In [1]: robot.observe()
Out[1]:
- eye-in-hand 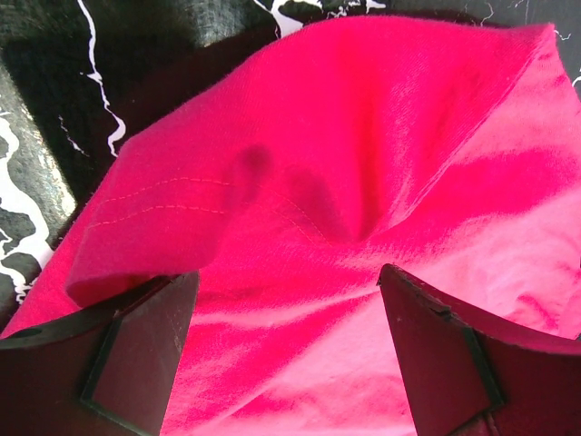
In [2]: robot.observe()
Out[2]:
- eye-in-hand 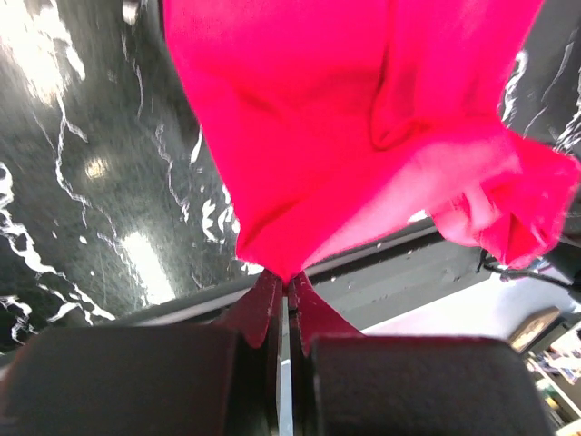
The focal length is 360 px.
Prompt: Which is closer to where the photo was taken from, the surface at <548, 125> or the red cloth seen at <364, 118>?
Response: The red cloth seen at <364, 118>

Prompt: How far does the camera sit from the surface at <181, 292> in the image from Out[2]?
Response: ~278mm

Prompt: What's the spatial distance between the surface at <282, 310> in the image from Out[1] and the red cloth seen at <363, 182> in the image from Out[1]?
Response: ~80mm

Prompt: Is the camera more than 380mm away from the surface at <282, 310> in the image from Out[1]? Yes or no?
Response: No

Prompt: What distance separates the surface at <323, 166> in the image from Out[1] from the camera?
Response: ~112mm

